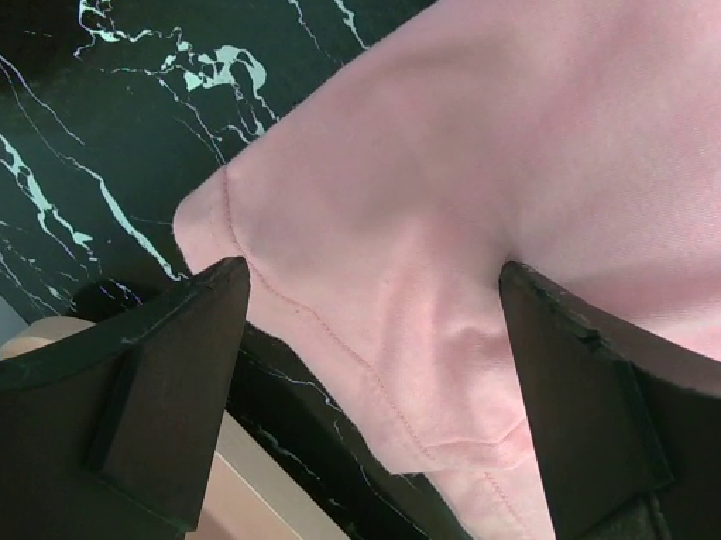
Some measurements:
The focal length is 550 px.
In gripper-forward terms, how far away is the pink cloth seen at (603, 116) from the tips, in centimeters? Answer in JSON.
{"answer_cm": 0.6}
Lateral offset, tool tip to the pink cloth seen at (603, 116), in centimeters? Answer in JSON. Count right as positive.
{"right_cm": 4.8}
